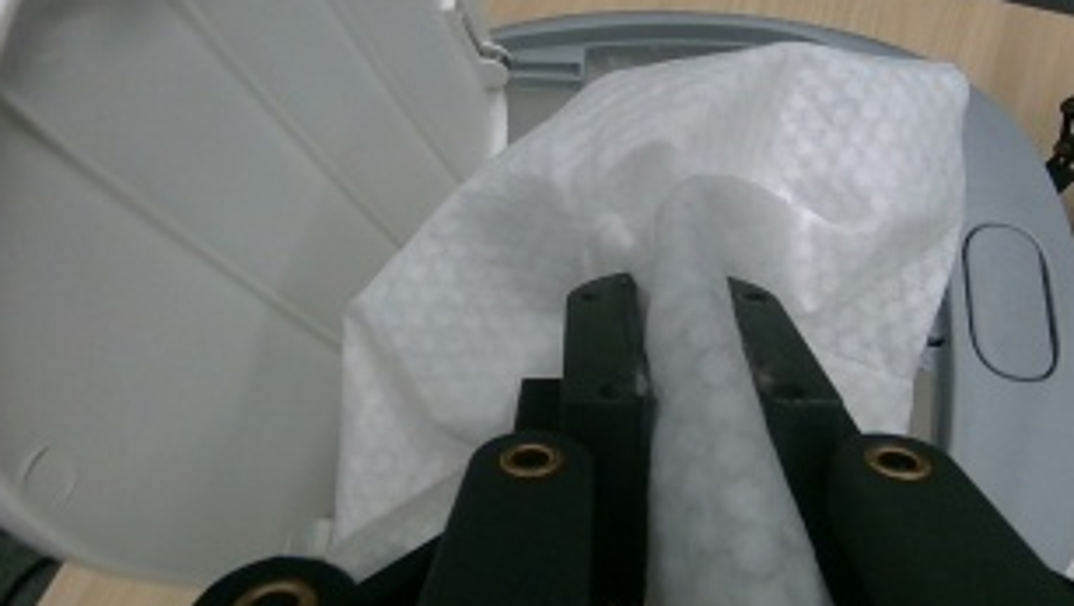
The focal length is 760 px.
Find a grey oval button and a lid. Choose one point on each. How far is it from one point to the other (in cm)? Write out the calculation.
Grey oval button: at (1012, 331), depth: about 18.3 cm
Lid: at (218, 106), depth: about 12.8 cm
Difference across the image: about 17.0 cm
Depth difference = 18.3 - 12.8 = 5.5 cm
Distance = sqrt(difference across the image^2 + depth difference^2) = sqrt(17.0^2 + 5.5^2) = 17.9 cm
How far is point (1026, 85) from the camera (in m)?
0.494
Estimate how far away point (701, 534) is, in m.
0.069
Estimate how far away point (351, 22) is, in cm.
16.8
